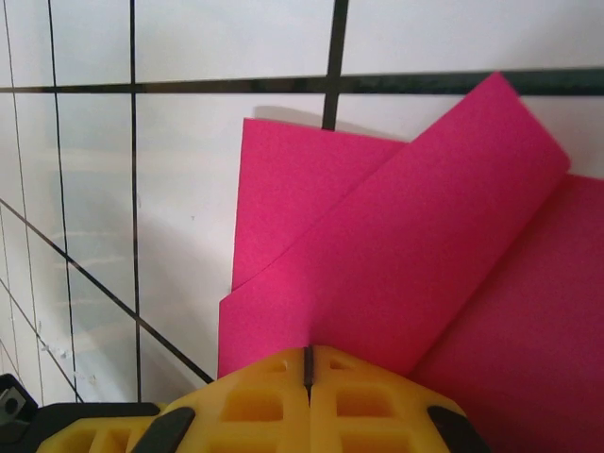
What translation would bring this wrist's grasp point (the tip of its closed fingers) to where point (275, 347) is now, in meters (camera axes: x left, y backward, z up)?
(0.009, -0.011, 0.002)

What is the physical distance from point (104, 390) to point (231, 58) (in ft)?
0.67

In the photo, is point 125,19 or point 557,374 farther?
point 125,19

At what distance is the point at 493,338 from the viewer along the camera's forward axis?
0.07 meters

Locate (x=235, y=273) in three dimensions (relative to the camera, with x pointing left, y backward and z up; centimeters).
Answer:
(2.0, -11.4, -1.3)

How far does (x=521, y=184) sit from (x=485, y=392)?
39 mm

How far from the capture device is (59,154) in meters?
0.22

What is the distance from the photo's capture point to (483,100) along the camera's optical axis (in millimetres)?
60

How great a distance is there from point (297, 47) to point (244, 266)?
0.197 feet

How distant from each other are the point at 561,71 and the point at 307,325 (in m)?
0.07

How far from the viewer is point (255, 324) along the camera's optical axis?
0.11 m

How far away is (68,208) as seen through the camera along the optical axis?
0.22 metres

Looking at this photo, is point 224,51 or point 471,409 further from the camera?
point 224,51

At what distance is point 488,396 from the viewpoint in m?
0.07

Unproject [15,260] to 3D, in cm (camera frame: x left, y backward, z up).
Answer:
(26.9, -34.6, -2.9)

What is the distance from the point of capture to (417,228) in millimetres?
70

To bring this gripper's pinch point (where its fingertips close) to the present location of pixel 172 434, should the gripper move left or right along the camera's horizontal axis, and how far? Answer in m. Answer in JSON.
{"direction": "left", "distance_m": 0.022}

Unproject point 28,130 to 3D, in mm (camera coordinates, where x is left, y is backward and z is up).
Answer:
(192, -259, 70)

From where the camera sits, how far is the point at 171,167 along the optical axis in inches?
5.24

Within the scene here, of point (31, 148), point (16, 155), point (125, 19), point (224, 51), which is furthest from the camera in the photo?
point (16, 155)

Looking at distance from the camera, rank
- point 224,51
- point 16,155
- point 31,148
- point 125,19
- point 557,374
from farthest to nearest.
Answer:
point 16,155, point 31,148, point 125,19, point 224,51, point 557,374

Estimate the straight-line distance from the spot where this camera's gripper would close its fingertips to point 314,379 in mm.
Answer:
21

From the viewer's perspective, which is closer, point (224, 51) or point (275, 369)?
point (275, 369)

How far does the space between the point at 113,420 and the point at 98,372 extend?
0.369 ft

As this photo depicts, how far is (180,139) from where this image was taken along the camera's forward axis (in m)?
0.13

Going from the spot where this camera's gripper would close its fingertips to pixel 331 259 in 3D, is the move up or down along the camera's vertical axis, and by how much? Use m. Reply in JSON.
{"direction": "up", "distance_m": 0.028}
